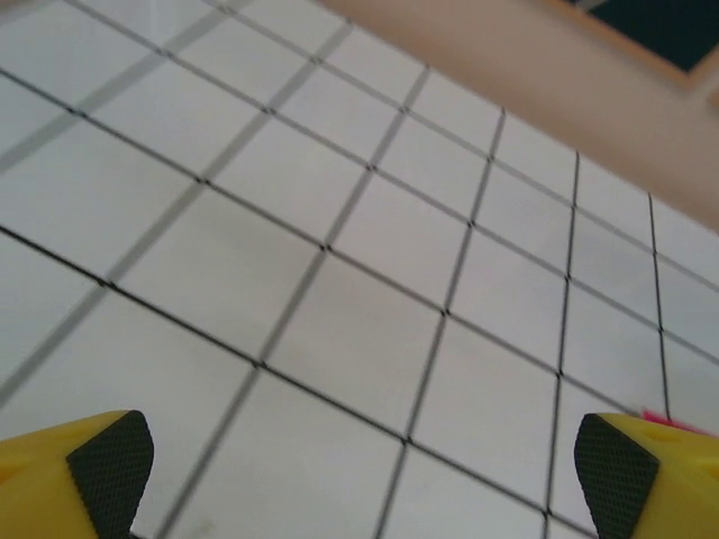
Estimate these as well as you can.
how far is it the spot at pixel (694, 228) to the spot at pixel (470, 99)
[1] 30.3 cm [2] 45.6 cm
[1] 30.3 cm
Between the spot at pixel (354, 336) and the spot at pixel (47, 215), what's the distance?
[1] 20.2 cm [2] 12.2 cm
[1] 20.2 cm
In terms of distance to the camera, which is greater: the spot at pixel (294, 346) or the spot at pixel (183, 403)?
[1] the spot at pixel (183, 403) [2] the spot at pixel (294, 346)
[2] the spot at pixel (294, 346)
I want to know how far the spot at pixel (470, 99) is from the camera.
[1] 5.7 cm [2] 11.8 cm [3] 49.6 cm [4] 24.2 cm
[3] 49.6 cm
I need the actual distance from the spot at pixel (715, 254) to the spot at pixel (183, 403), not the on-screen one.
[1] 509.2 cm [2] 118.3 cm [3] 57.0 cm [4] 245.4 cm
[3] 57.0 cm
